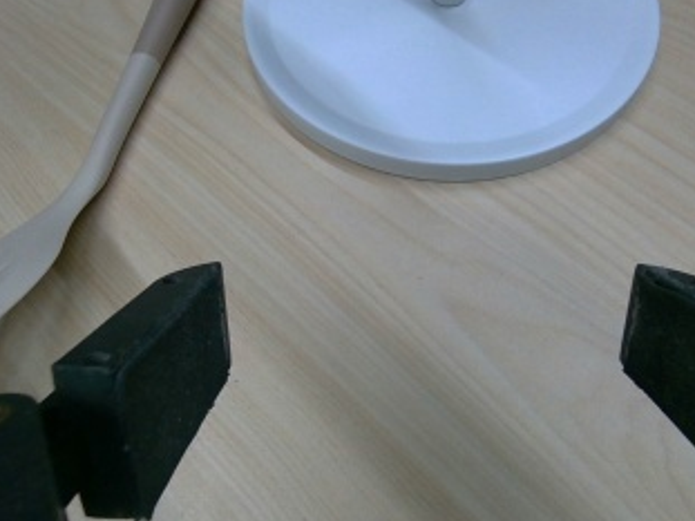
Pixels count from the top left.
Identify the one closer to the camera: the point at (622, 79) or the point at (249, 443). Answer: the point at (249, 443)
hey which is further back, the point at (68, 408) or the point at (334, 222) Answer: the point at (334, 222)
